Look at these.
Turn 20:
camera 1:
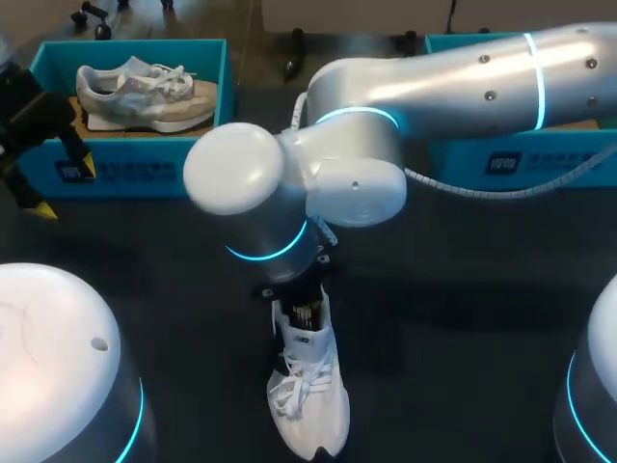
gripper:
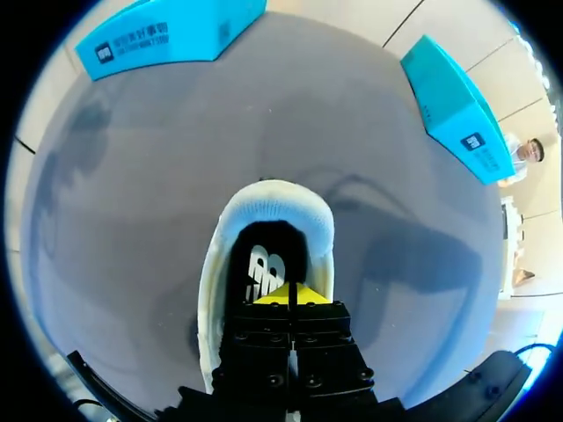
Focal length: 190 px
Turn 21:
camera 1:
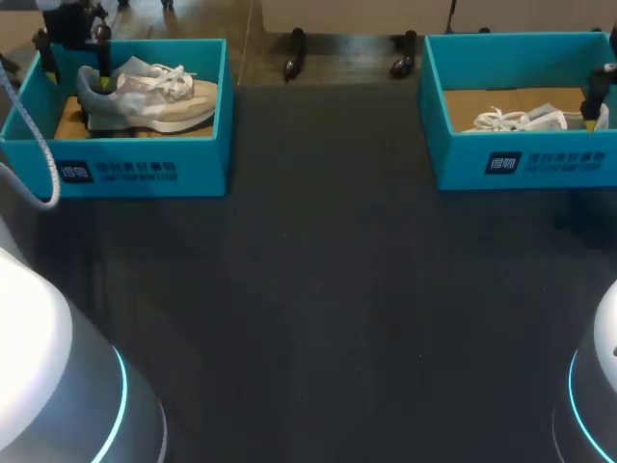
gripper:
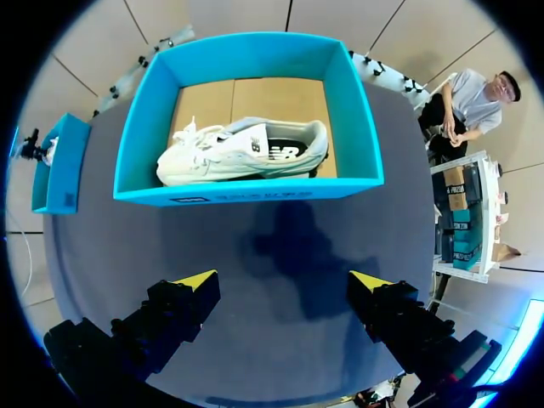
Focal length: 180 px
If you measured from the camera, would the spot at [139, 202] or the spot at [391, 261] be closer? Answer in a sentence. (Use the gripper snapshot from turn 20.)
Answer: Between the spot at [391, 261] and the spot at [139, 202], the nearer to the camera turns out to be the spot at [139, 202].
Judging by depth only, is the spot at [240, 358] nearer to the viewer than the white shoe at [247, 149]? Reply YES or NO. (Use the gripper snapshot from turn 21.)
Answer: NO
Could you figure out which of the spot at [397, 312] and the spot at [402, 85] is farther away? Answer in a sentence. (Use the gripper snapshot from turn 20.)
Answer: Of the two, the spot at [397, 312] and the spot at [402, 85], the farther is the spot at [402, 85].
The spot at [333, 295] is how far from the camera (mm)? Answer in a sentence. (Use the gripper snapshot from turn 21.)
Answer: The camera is separated from the spot at [333, 295] by 330 mm.
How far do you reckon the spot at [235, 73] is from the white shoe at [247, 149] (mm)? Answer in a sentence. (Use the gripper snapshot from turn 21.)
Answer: In the real scene, the spot at [235, 73] and the white shoe at [247, 149] are separated by 252 mm, point to point.
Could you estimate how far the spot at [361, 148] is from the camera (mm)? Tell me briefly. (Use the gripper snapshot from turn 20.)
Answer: The spot at [361, 148] is at a depth of 221 mm.
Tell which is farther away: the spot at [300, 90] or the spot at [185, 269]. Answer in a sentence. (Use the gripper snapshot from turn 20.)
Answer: Seen from the camera, of the spot at [300, 90] and the spot at [185, 269] the further one is the spot at [300, 90].
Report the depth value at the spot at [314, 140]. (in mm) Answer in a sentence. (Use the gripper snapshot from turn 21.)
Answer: The range from the camera to the spot at [314, 140] is 216 mm.
